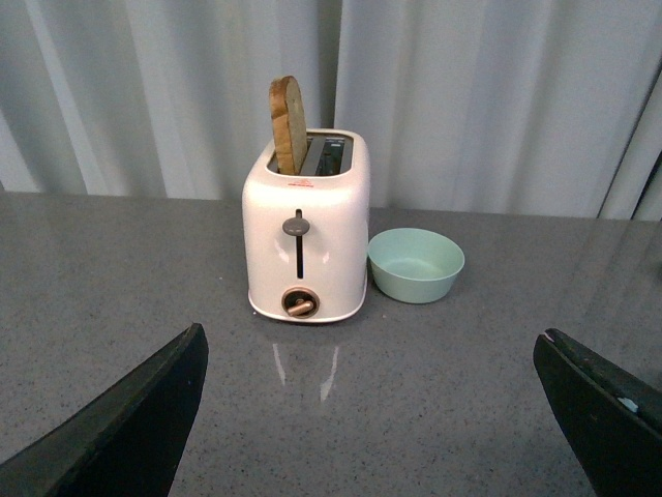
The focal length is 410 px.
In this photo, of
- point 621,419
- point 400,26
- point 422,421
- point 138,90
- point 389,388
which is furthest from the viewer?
point 138,90

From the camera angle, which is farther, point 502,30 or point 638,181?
point 638,181

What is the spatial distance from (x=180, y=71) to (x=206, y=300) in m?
0.36

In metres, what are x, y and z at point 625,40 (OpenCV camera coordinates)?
(0.403, -0.291, 0.559)

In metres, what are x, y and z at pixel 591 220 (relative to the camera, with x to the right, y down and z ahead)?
(0.451, -0.059, 0.708)

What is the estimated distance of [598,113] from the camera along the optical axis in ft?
2.02

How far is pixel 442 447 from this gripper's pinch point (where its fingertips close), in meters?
0.29

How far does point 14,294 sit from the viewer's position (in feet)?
1.66

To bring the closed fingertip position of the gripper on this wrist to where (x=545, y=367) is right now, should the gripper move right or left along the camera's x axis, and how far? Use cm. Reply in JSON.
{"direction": "right", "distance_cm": 4.2}

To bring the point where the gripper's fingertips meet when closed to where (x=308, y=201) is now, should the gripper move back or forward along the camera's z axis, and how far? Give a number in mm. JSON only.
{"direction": "forward", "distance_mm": 275}

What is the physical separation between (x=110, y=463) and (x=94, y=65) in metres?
0.73

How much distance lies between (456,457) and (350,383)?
112 mm

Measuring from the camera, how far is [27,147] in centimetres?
71.8

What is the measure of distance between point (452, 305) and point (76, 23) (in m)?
0.66

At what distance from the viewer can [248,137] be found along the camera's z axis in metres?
0.69

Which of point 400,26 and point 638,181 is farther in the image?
point 638,181

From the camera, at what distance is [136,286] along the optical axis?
0.52 metres

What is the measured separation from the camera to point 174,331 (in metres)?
0.45

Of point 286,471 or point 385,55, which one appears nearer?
point 286,471

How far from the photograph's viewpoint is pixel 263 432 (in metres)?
0.35

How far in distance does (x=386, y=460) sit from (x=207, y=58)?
598 millimetres

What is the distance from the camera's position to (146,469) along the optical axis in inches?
2.96

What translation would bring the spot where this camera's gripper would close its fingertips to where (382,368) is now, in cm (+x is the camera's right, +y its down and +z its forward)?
(4.3, 9.2, 31.0)

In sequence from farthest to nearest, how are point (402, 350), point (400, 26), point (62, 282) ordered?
point (400, 26) → point (62, 282) → point (402, 350)

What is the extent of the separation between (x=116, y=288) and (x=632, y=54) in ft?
2.50

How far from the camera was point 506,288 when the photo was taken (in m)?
0.53

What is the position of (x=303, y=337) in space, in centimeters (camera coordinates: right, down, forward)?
(-2.9, 8.9, 44.8)
